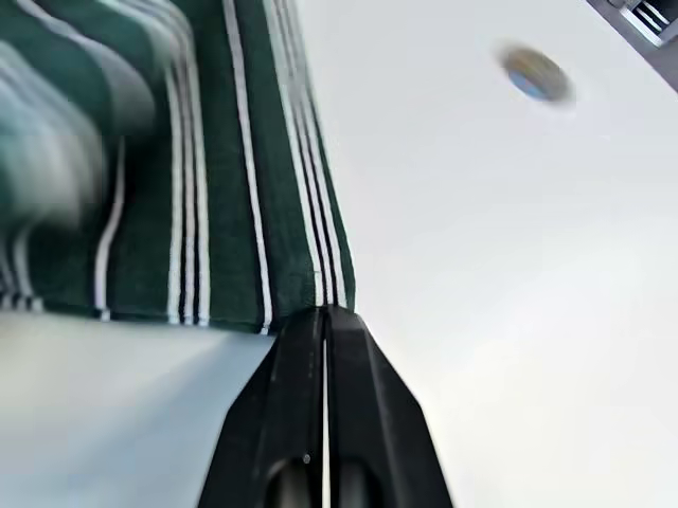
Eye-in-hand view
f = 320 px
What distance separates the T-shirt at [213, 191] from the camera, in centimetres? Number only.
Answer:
11.2
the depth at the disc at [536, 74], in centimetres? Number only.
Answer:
22.2
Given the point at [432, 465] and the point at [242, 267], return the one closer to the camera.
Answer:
point at [432, 465]
